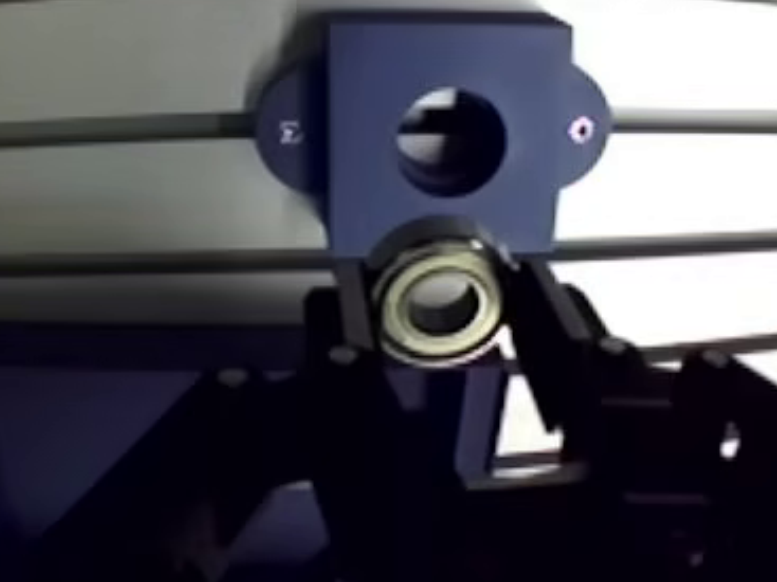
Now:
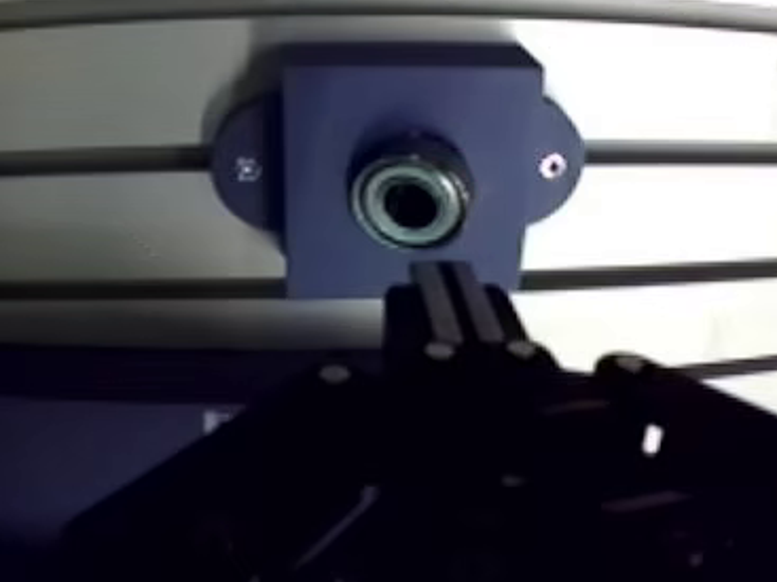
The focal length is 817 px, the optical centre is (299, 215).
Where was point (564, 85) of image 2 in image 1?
[588, 55]
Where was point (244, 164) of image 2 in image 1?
[287, 126]
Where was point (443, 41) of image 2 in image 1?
[476, 10]
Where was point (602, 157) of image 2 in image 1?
[627, 125]
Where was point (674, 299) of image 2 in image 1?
[702, 271]
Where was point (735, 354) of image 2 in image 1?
[766, 328]
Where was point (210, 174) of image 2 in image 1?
[254, 141]
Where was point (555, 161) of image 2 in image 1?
[584, 124]
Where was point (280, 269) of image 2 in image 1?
[322, 239]
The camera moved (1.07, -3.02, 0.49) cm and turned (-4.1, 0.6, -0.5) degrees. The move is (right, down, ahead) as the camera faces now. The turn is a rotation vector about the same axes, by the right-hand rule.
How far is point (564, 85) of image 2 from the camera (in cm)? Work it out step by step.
In image 1: (588, 55)
Lens distortion: too large to triangulate
Depth: about 24.9 cm
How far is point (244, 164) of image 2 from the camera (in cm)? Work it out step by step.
In image 1: (287, 126)
Lens distortion: small
Corrected for the turn = (287, 126) rotated by (4.1, -0.6, 0.5) degrees = (279, 66)
Parallax in y = 66 - 164 = -98 px
Pixels from centre = 66 - 215 = -149 px
Depth = (focal length * move down - pixels from centre * move ahead) / parallax = (817 * (-3.02) - (-149) * 0.49) / (-98) = (-2467.34 - (-73.01)) / (-98) = -2394.33 / (-98) = 24.4 cm
